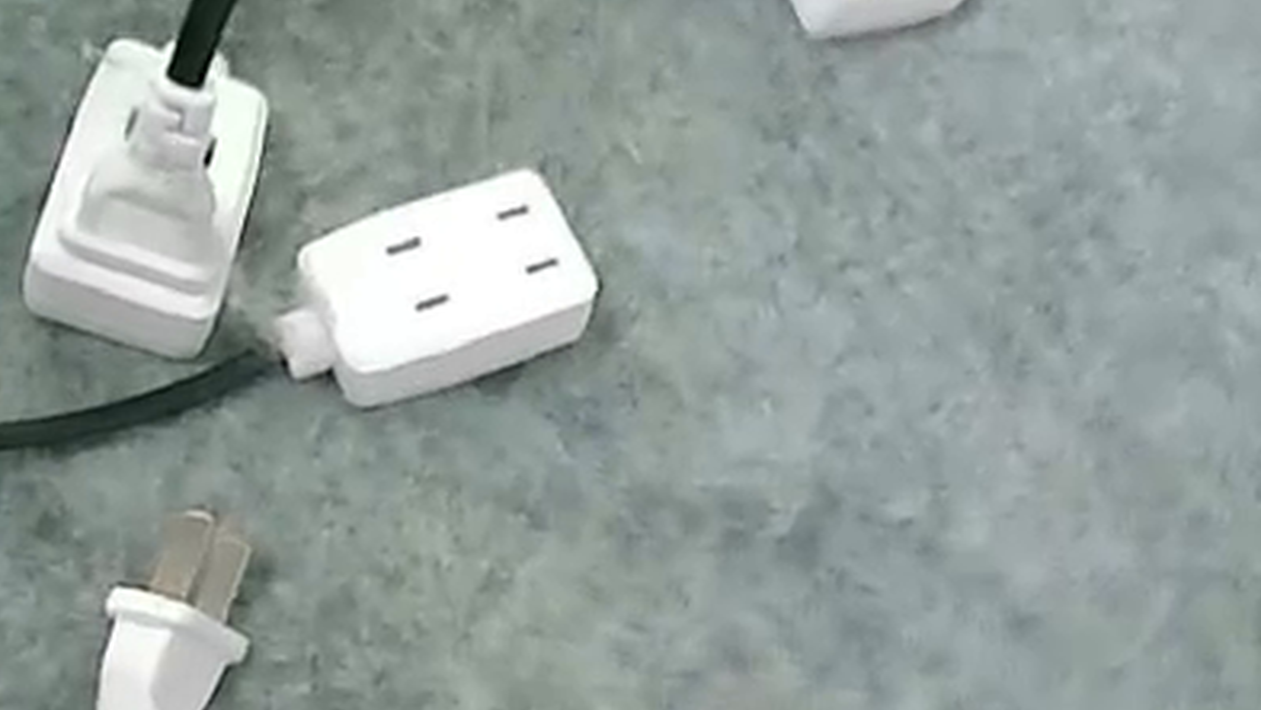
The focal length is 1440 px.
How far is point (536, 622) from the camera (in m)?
0.270
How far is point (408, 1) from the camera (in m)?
0.299
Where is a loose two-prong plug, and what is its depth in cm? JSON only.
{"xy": [158, 679], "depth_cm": 22.1}
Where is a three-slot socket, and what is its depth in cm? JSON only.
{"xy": [440, 283], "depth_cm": 25.9}
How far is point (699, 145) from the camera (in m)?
0.321
